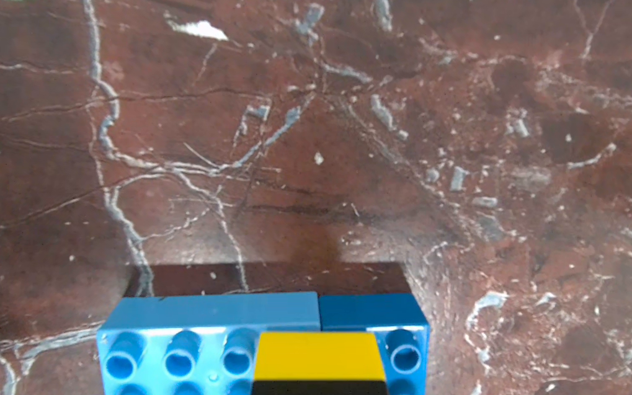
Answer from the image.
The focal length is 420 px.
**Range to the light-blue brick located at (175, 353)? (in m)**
0.117m.

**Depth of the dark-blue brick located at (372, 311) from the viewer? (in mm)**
131mm.

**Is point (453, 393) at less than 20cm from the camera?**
Yep.

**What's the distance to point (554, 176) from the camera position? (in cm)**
13.3cm.

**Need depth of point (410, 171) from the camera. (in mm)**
131mm.

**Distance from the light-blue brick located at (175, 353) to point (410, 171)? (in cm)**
8.6cm.

